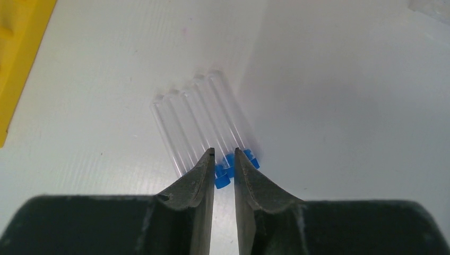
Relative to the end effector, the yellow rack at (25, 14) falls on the left.
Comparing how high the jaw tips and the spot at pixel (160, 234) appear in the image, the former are higher.
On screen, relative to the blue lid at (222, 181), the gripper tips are higher.
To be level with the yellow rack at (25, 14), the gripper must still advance 11 centimeters.
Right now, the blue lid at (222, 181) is 4 centimeters from the gripper tips.
